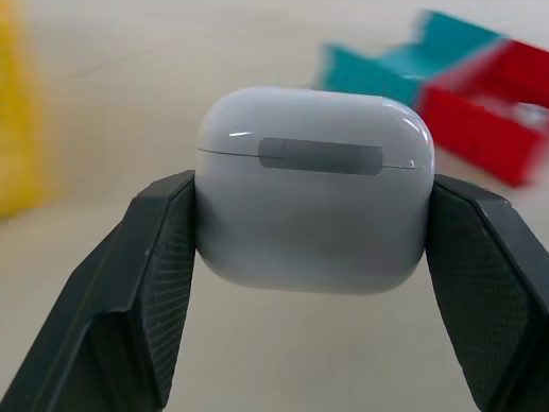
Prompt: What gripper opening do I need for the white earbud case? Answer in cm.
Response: About 4.8 centimetres.

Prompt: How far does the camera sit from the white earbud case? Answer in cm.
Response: About 8.5 centimetres.

